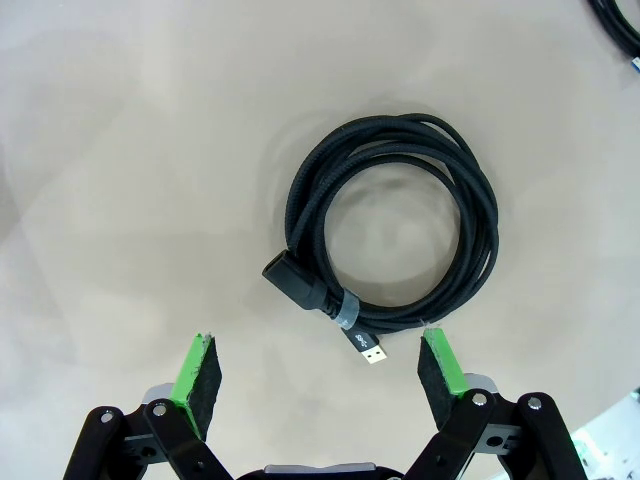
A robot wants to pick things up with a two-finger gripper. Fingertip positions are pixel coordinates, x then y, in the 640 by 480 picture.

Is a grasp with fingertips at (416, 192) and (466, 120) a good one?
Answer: Yes

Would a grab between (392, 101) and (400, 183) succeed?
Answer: Yes

